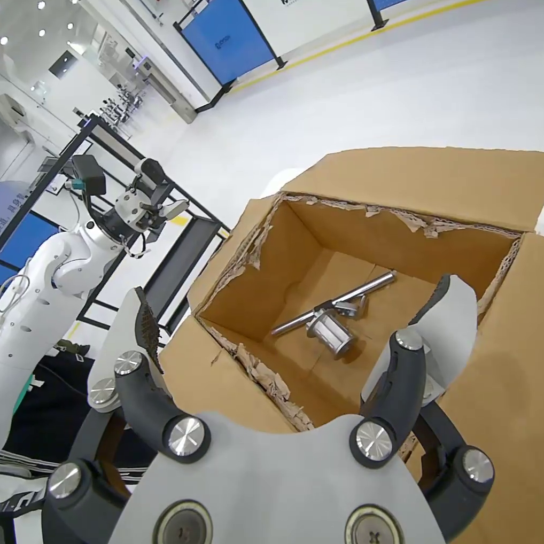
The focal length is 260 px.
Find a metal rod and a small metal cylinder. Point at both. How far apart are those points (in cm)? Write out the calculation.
Metal rod: pixel (386, 278), depth ≈ 38.8 cm
Small metal cylinder: pixel (324, 325), depth ≈ 37.5 cm
Difference across the image ≈ 12.0 cm
Depth difference = 38.8 - 37.5 = 1.3 cm
Straight-line distance = sqrt(difference across the image^2 + depth difference^2) = sqrt(12.0^2 + 1.3^2) = 12.1 cm
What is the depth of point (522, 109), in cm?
108.3
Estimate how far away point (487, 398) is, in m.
0.159
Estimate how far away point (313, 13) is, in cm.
249.7
